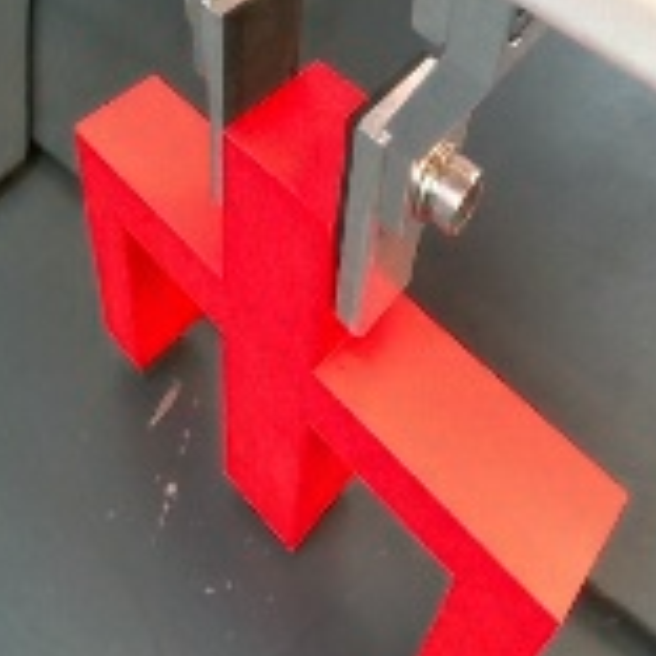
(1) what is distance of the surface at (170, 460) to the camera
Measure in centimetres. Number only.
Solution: 22.0
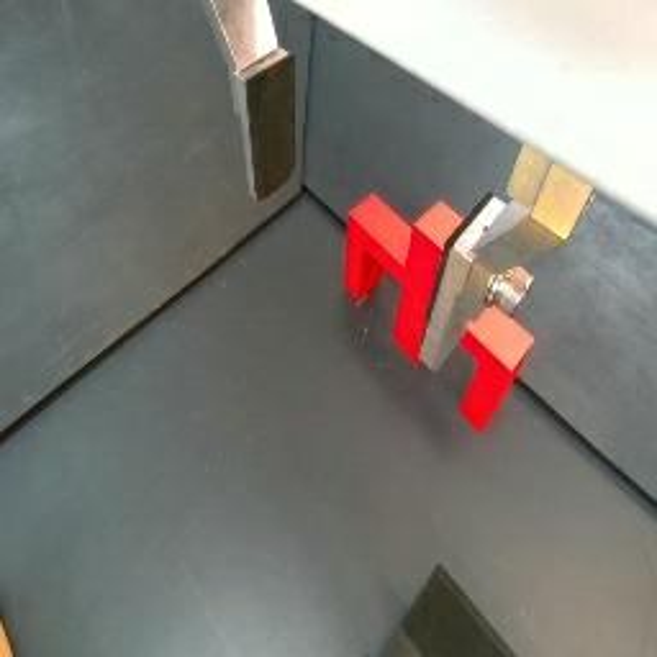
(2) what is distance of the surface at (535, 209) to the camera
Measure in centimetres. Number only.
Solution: 9.3
